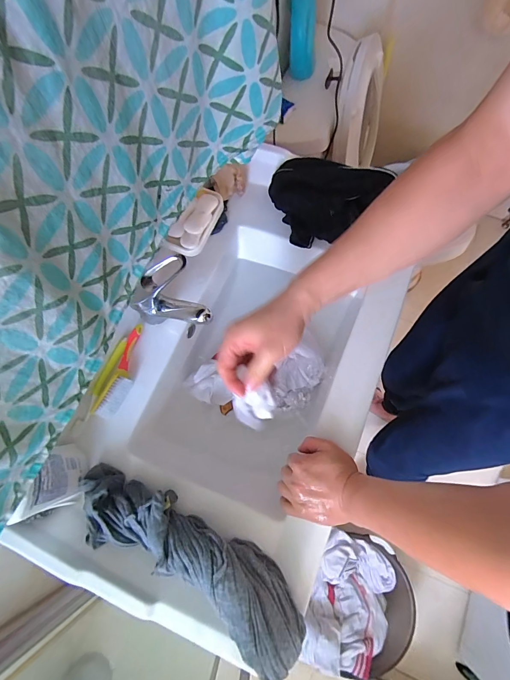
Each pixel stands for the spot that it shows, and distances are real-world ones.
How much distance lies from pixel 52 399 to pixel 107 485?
10.60 inches

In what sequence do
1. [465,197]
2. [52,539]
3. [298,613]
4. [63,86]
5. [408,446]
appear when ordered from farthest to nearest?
[408,446], [52,539], [298,613], [465,197], [63,86]

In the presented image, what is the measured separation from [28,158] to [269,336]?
0.253 m

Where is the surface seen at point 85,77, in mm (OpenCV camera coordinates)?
(-104, -161, 203)

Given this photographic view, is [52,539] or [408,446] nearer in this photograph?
[52,539]

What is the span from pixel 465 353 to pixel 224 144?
43.3cm

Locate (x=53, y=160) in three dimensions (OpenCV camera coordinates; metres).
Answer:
(-0.128, -0.114, 0.209)

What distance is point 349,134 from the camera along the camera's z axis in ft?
2.870

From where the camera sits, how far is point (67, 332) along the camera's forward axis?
0.880 ft

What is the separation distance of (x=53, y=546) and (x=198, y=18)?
62.8cm

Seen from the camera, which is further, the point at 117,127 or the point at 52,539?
the point at 52,539

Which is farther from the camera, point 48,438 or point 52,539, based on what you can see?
point 52,539

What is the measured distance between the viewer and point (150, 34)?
229 millimetres

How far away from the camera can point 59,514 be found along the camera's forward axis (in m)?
0.498

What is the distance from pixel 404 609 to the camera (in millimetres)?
1084

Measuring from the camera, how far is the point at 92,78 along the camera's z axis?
207 mm

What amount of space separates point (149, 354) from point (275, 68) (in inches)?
17.83

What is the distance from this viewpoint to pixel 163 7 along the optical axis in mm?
227

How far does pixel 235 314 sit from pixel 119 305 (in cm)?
41.6

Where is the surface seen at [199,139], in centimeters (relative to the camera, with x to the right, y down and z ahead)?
(-5.6, -20.1, 33.0)

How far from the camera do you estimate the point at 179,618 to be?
0.446 metres

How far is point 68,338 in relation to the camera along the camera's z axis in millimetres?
272

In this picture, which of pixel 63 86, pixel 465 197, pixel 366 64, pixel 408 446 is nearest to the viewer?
pixel 63 86
